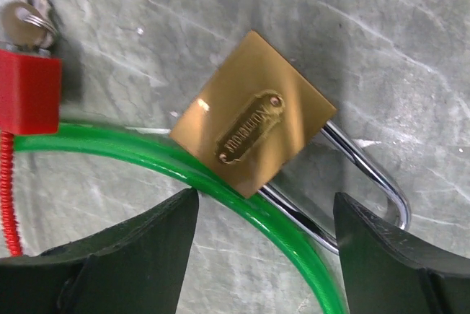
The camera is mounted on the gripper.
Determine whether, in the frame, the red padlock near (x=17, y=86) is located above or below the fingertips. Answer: In the frame, the red padlock near (x=17, y=86) is above the fingertips.
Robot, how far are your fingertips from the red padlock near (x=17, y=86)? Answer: Approximately 0.108m.
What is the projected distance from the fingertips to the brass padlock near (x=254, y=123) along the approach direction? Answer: Approx. 0.006m.
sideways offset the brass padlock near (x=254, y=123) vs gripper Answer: Estimate: 0.003m to the left.
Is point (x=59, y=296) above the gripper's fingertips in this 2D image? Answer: No.
